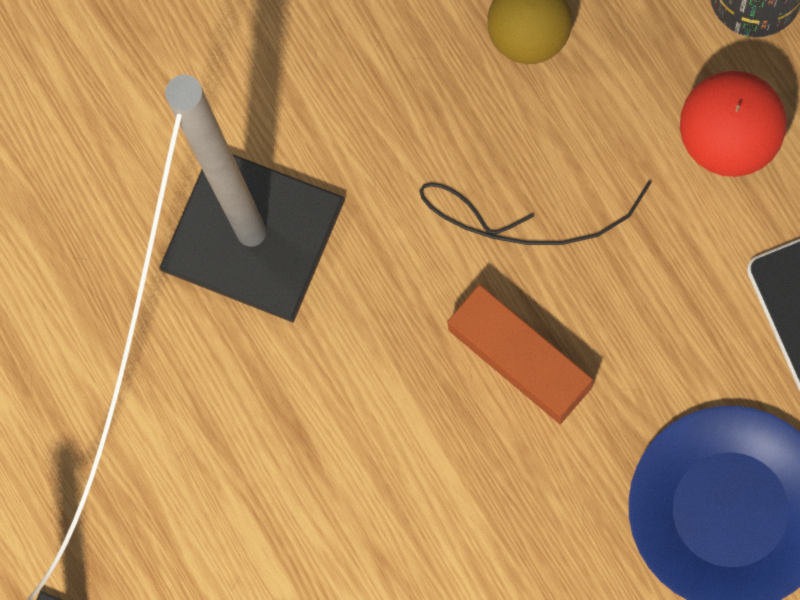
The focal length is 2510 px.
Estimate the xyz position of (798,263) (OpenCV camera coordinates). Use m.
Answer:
(0.310, -0.028, 1.948)

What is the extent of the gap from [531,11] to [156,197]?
33.2cm

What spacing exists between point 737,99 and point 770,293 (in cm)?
15.5

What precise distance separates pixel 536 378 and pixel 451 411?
0.263 feet

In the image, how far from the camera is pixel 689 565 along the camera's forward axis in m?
1.90

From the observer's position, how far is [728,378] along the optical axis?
6.367 ft

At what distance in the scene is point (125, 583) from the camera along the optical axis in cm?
193.3

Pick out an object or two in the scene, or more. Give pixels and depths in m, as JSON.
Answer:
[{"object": "block", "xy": [520, 354], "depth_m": 1.911}]

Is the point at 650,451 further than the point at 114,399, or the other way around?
the point at 650,451

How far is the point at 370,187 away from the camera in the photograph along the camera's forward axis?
1986 millimetres

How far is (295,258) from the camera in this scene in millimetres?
1963

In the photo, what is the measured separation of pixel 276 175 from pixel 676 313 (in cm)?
33.2

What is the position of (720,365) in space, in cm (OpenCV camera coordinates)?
(24.8, 5.1, 194.3)

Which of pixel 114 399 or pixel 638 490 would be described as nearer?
pixel 114 399

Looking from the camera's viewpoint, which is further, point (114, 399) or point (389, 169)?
point (389, 169)

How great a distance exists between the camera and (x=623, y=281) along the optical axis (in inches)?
77.19

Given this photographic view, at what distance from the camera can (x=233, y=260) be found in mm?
1965

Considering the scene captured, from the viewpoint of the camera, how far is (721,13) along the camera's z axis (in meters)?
1.98
